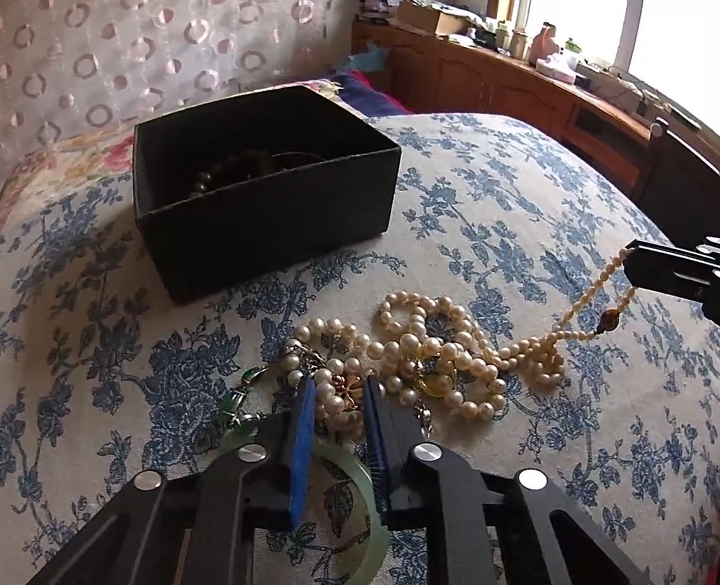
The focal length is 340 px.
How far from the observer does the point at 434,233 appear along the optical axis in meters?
0.207

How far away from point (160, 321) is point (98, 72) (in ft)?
6.515

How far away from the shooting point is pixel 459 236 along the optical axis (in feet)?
0.683

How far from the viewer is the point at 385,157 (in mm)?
158

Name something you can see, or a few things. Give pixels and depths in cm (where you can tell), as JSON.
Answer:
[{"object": "bed", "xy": [536, 212], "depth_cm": 23.9}, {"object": "dark bead bracelet", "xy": [223, 176]}, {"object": "black box", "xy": [262, 235], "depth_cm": 15.3}]

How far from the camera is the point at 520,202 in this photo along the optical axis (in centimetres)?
24.5

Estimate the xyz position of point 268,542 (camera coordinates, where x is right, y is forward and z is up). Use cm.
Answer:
(-3.1, 9.4, -8.8)

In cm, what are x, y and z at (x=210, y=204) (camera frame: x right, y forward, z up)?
(-5.9, 12.6, 3.6)

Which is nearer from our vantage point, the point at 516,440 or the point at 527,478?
the point at 527,478

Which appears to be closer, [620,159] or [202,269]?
[202,269]

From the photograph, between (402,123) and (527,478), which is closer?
(527,478)

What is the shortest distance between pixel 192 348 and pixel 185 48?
199.9cm

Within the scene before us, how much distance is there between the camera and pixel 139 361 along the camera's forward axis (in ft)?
0.438

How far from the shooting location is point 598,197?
28.2 centimetres

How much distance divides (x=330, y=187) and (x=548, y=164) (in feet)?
0.917

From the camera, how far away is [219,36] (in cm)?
139.1

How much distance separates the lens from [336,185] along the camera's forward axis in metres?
0.155

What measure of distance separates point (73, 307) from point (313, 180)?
154mm
